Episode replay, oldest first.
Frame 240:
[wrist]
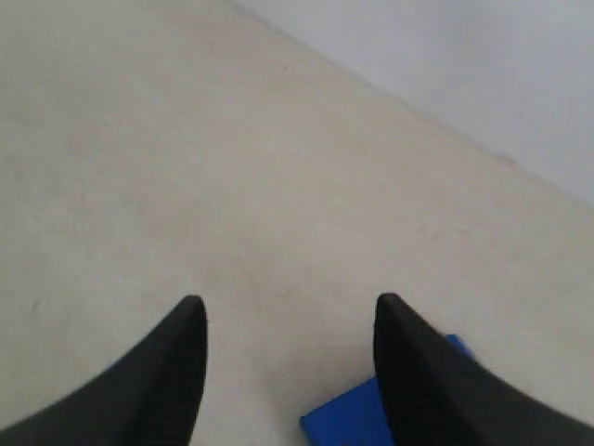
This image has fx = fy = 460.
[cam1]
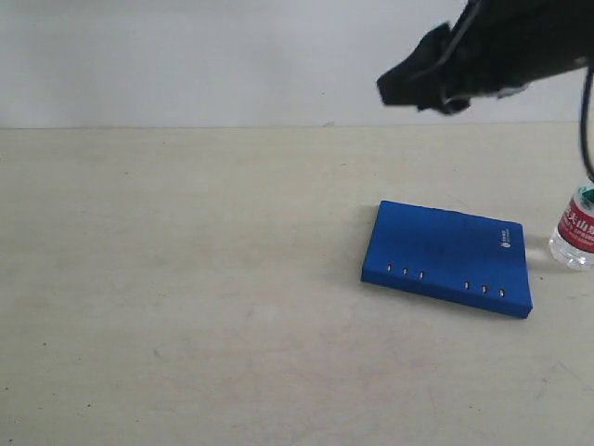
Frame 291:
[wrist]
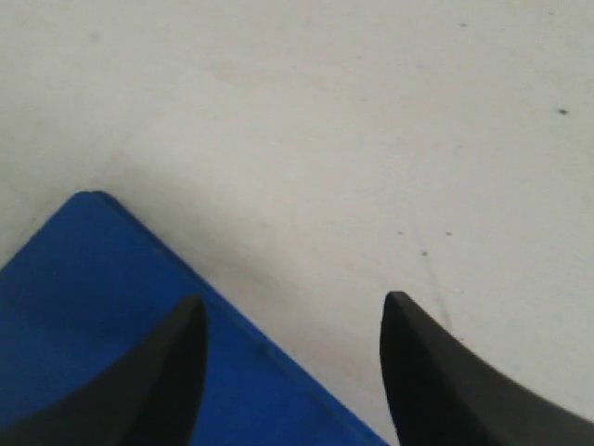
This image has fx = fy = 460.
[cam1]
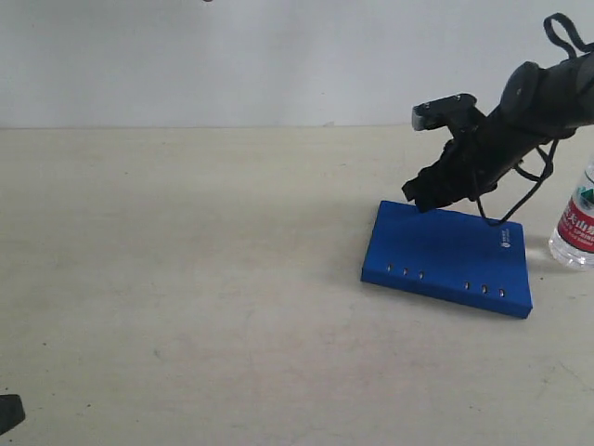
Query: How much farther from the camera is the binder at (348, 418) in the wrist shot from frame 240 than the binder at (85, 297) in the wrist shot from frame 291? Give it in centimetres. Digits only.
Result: 20.7
